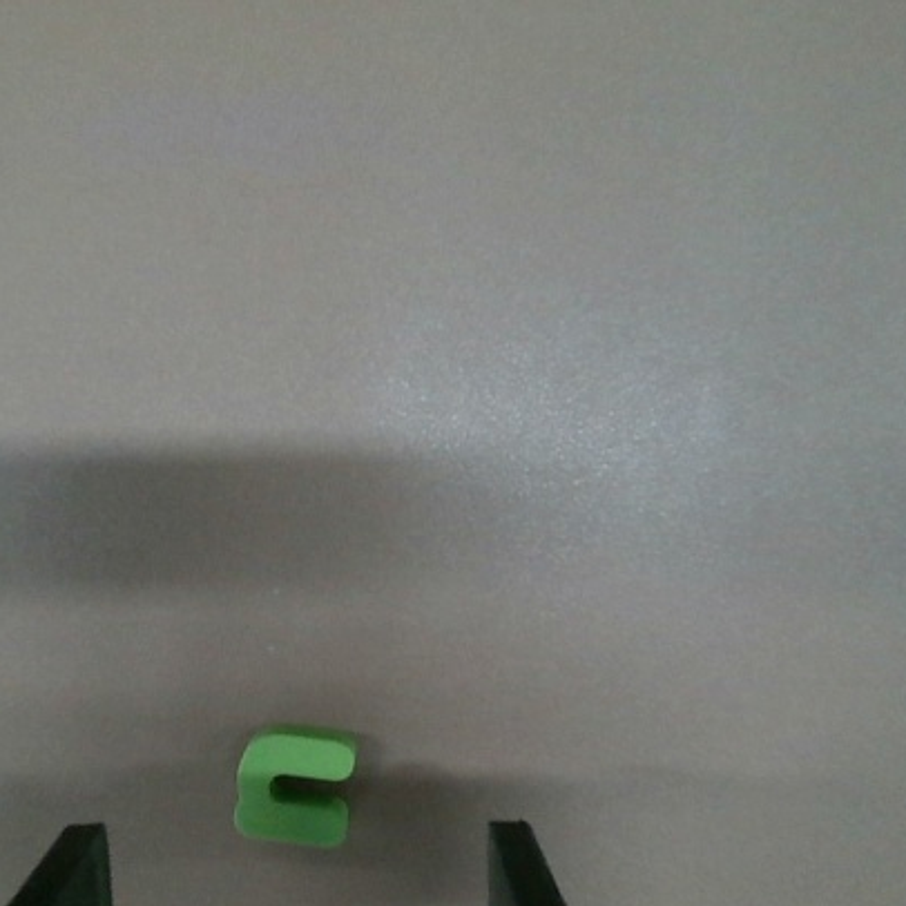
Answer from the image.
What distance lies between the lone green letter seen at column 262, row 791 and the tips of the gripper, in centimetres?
1.7 centimetres

